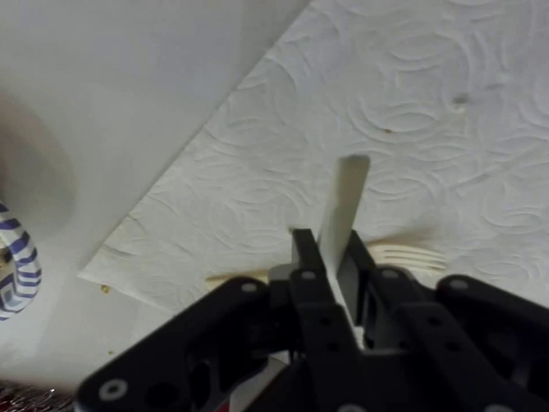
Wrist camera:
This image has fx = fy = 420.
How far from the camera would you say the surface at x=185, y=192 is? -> approx. 0.236 m
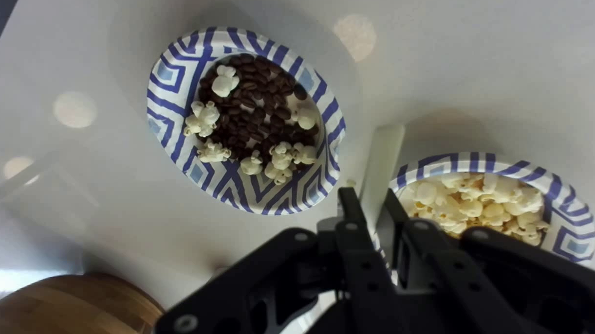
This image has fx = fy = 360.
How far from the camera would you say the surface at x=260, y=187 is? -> approx. 0.308 m
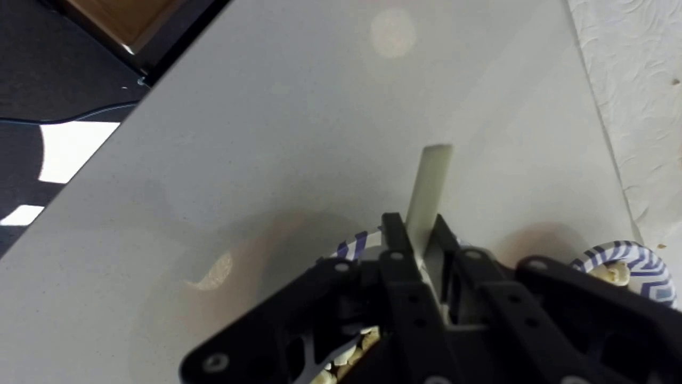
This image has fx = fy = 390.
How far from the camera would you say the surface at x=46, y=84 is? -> approx. 0.790 m
